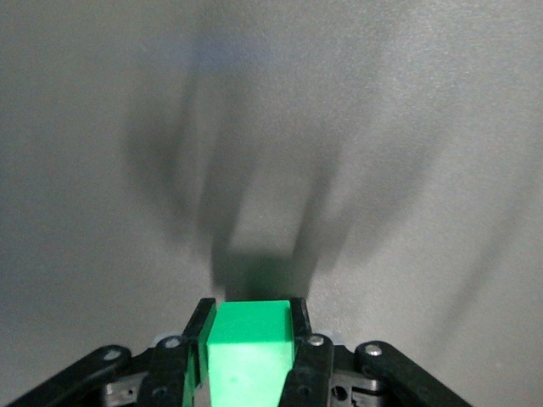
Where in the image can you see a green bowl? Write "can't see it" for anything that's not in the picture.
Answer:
can't see it
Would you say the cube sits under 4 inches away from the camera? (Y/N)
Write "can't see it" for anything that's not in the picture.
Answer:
N
